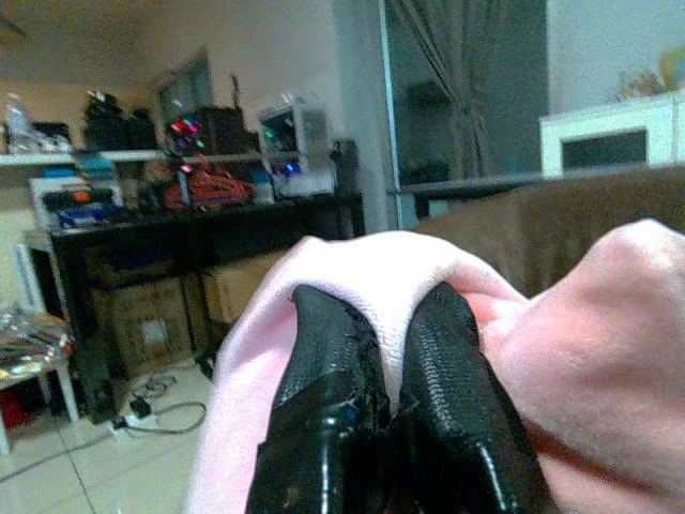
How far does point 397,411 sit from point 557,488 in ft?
0.09

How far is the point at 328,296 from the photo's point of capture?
3.29 inches

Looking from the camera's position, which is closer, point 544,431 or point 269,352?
point 544,431

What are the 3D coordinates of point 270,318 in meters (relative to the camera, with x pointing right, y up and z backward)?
(-0.018, -0.016, -0.106)

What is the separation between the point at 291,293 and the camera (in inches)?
3.91

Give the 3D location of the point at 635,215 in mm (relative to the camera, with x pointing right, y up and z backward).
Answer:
(393, 53, -587)

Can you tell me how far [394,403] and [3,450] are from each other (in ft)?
5.74

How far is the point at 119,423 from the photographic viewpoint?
1337 mm

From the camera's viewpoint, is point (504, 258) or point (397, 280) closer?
point (397, 280)

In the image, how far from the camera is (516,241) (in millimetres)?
654

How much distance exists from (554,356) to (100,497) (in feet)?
4.44

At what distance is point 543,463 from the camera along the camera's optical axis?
0.07 metres

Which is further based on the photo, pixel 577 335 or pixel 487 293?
pixel 487 293

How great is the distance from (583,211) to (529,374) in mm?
648

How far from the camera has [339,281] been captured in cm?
8.5

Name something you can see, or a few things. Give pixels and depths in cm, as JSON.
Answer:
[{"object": "pink fabric", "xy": [365, 267], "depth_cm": 8.8}]

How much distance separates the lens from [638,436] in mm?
59

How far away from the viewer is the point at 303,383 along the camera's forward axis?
6.4 cm
